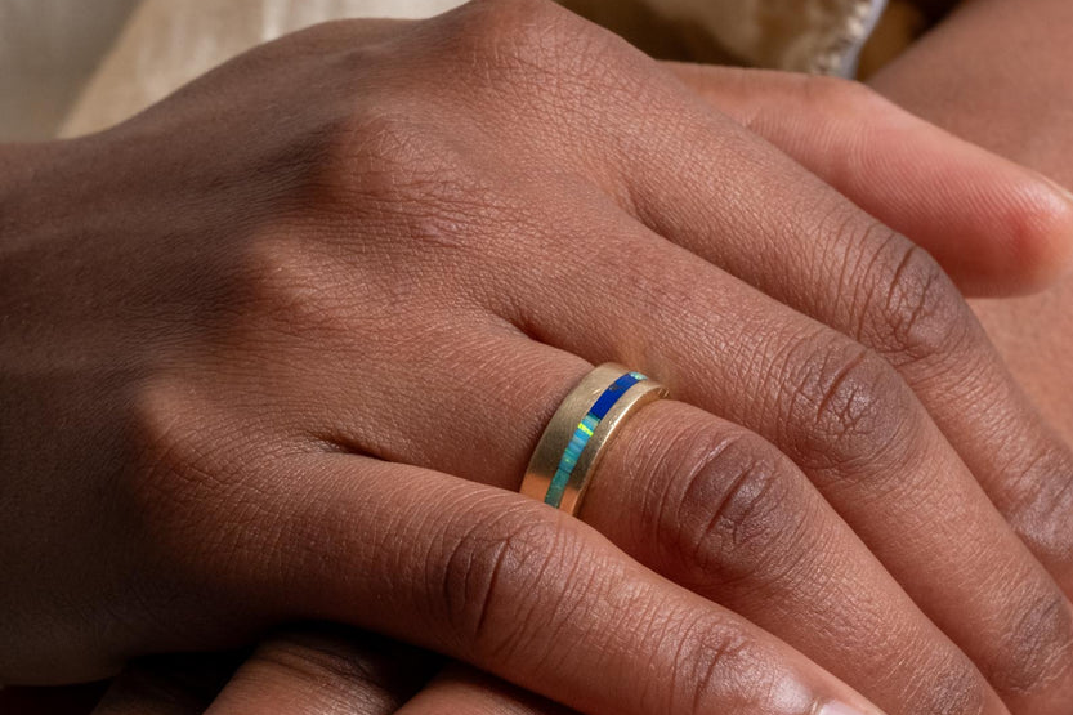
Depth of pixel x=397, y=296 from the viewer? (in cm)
28.4
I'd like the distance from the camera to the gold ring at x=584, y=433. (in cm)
27.4
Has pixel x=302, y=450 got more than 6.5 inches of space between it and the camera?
yes
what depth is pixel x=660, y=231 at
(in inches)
11.7
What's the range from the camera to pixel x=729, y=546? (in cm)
26.8
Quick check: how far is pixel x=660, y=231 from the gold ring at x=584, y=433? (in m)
0.036
